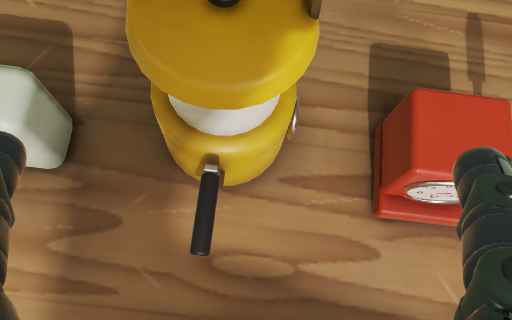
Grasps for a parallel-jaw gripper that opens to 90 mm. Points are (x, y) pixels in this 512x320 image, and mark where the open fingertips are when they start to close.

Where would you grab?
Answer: [[181, 213], [233, 220]]

